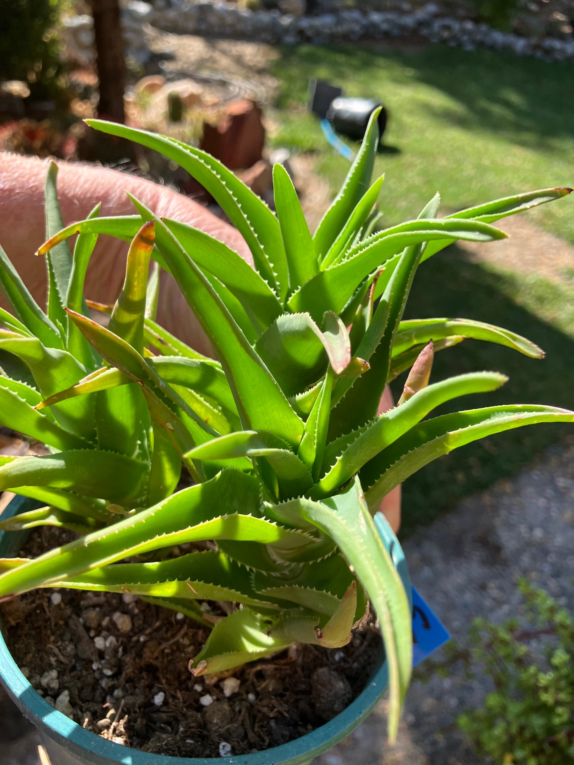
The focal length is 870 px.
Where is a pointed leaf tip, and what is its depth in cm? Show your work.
Pixel: (418, 372)
Opposite edges: (399, 405), (431, 339)
Apparent span = √((431 − 399)² + (405 − 339)²) = 73 px
Physical span ≈ 2.2 cm
Distance = focal length × physical span ÷ apparent span = 870 × 2.2 ÷ 73 = 26.2 cm
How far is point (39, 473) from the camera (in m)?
0.25
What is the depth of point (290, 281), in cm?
28.0
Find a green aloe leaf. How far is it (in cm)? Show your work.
Pixel: (373, 580)
Opposite edges: (337, 494), (395, 736)
Apparent span = √((395 − 337)² + (736 − 494)²) = 249 px
Physical span ≈ 6.0 cm
Distance = focal length × physical span ÷ apparent span = 870 × 6.0 ÷ 249 = 21.0 cm
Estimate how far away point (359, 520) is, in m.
0.22
